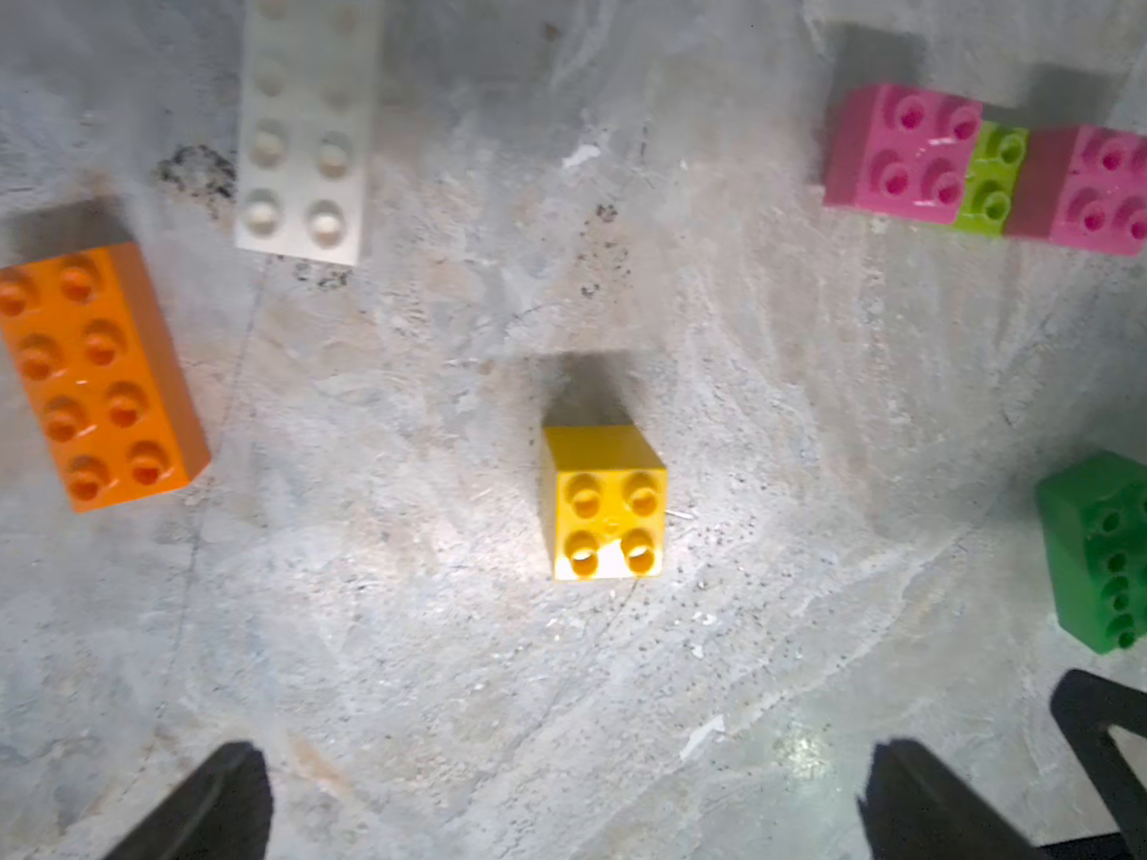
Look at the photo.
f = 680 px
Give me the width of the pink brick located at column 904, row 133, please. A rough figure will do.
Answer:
38 mm.
